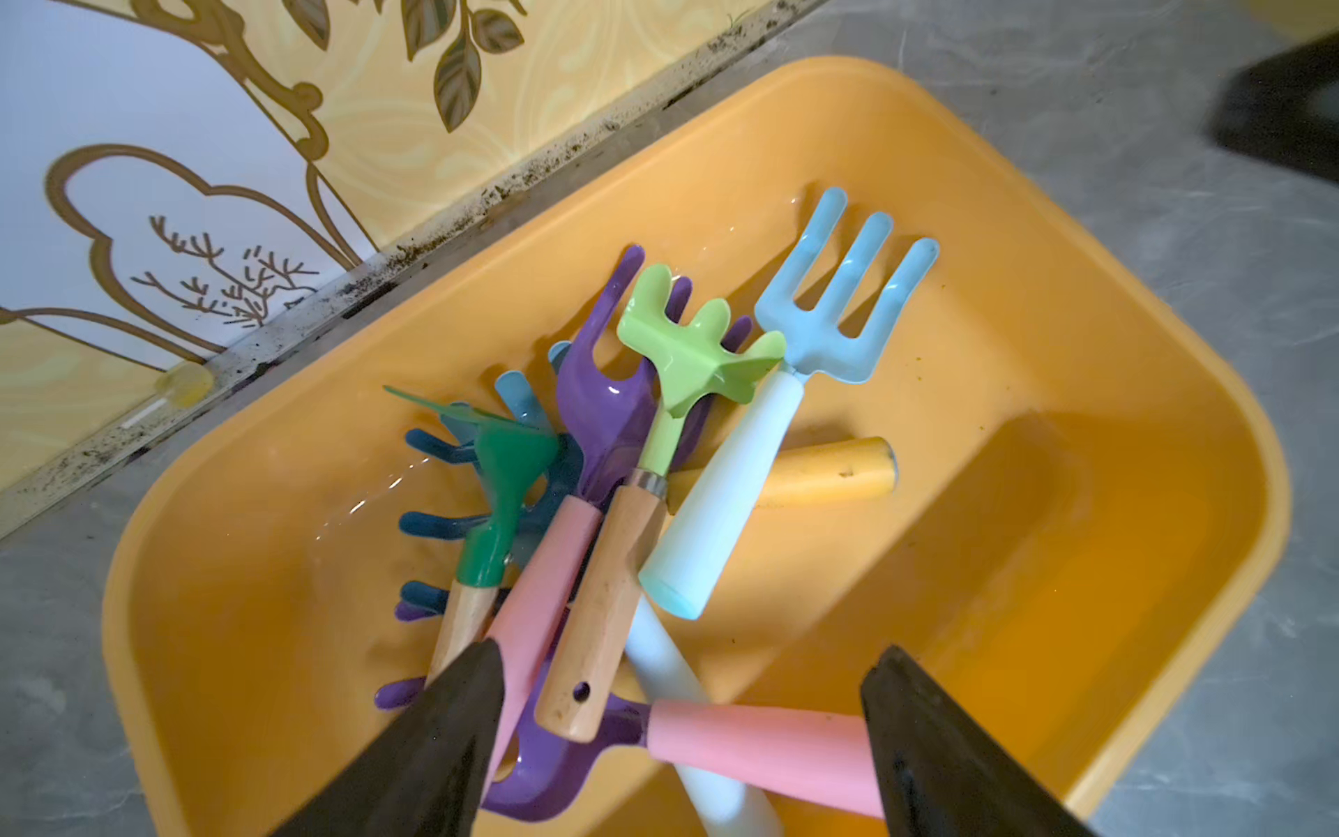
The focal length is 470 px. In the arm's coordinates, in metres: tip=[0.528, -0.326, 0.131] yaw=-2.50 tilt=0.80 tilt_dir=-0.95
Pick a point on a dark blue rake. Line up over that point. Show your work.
Dark blue rake: at (434, 525)
Where the gripper would land: (668, 624)
Offset right in the picture: about -0.100 m
Offset up in the picture: about 0.037 m
Picture right, in the arm's axes = (cos(yaw), sin(yaw)) = (cos(-2.50), sin(-2.50)) = (-0.801, -0.598)
Picture up, in the arm's axes = (-sin(yaw), cos(yaw)) = (0.598, -0.801)
Move = offset right * picture right + offset up * picture up = -0.100 * (-0.801, -0.598) + 0.037 * (0.598, -0.801) = (0.102, 0.030) m
New position = tip + move = (0.528, -0.326) + (0.102, 0.030) = (0.630, -0.296) m
Distance to move = sqrt(0.102^2 + 0.030^2) = 0.106 m
Lined up to begin with (within 0.02 m)? 0.106 >= 0.02, so no
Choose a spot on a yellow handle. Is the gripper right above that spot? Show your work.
Yellow handle: at (818, 475)
Where the gripper would land: (668, 624)
Offset right in the picture: about 0.068 m
Offset up in the picture: about 0.058 m
Picture right, in the arm's axes = (cos(yaw), sin(yaw)) = (cos(-2.50), sin(-2.50)) = (-0.801, -0.598)
Picture up, in the arm's axes = (-sin(yaw), cos(yaw)) = (0.598, -0.801)
Move = offset right * picture right + offset up * picture up = 0.068 * (-0.801, -0.598) + 0.058 * (0.598, -0.801) = (-0.020, -0.087) m
New position = tip + move = (0.528, -0.326) + (-0.020, -0.087) = (0.508, -0.413) m
Distance to move = sqrt((-0.020)^2 + (-0.087)^2) = 0.089 m
Lined up (within 0.02 m)? 0.089 >= 0.02, so no
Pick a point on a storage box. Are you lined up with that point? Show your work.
Storage box: at (1050, 239)
Where the gripper would land: (668, 624)
Offset right in the picture: about 0.156 m
Offset up in the picture: about 0.138 m
Picture right, in the arm's axes = (cos(yaw), sin(yaw)) = (cos(-2.50), sin(-2.50)) = (-0.801, -0.598)
Picture up, in the arm's axes = (-sin(yaw), cos(yaw)) = (0.598, -0.801)
Move = offset right * picture right + offset up * picture up = 0.156 * (-0.801, -0.598) + 0.138 * (0.598, -0.801) = (-0.042, -0.204) m
New position = tip + move = (0.528, -0.326) + (-0.042, -0.204) = (0.486, -0.530) m
Distance to move = sqrt((-0.042)^2 + (-0.204)^2) = 0.208 m
Lined up (within 0.02 m)? 0.208 >= 0.02, so no
